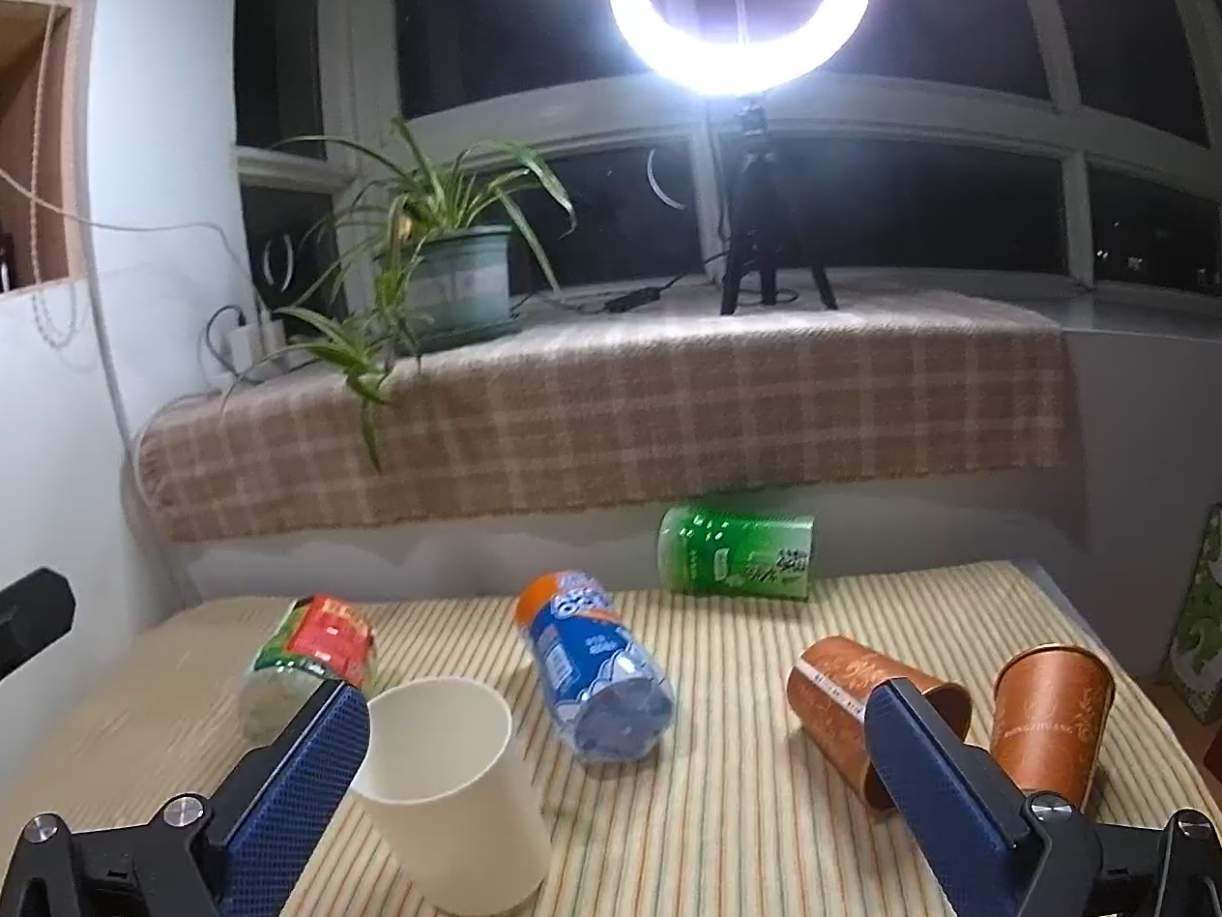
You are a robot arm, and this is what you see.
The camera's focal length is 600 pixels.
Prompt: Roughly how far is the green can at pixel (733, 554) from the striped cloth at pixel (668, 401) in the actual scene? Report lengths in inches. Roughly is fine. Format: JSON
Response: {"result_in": 5}

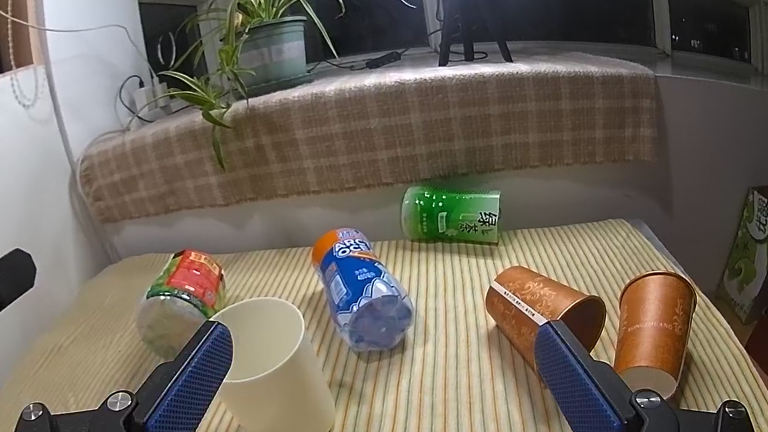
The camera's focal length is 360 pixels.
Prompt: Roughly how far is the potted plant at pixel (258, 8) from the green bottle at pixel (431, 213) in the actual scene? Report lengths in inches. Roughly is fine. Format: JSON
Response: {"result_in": 17}

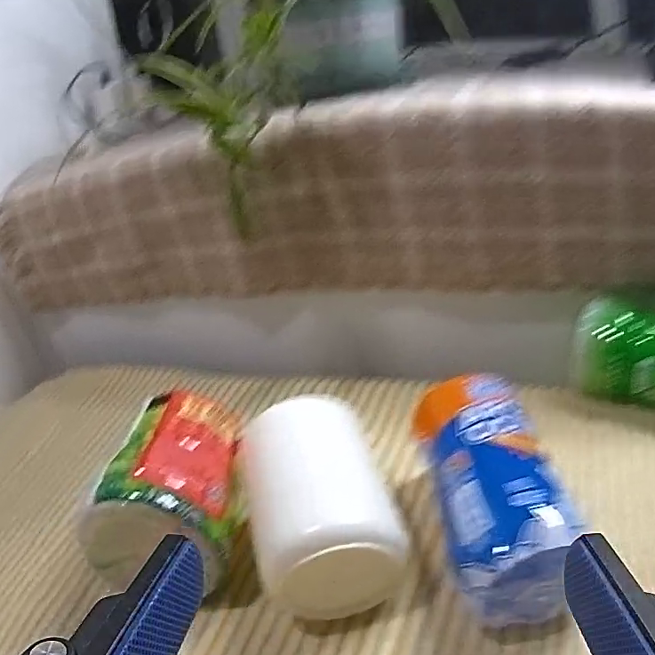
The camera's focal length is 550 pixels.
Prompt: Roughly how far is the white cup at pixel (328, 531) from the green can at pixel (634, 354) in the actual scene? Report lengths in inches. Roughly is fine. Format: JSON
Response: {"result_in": 9}

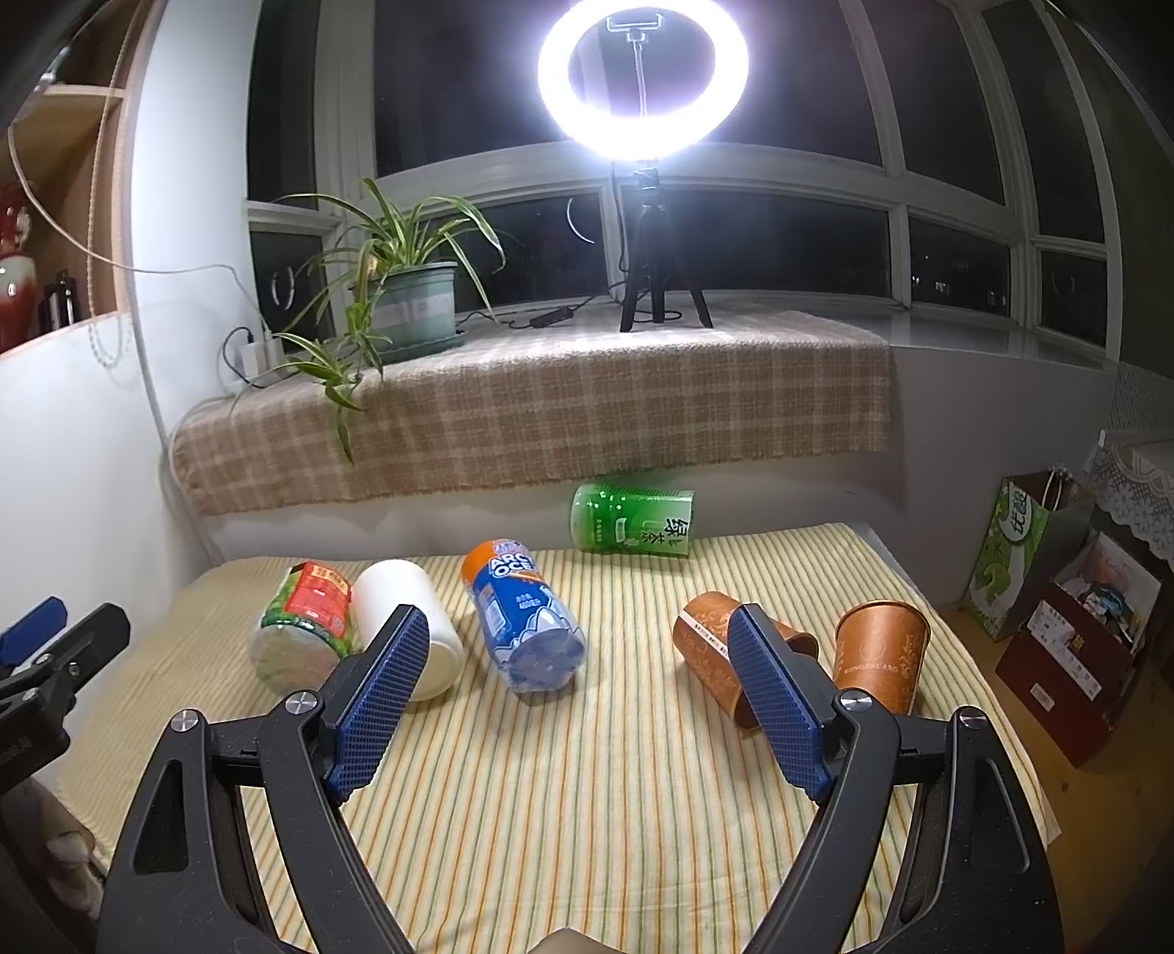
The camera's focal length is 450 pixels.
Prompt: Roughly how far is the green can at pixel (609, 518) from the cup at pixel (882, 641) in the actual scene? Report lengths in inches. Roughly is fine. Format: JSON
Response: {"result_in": 11}

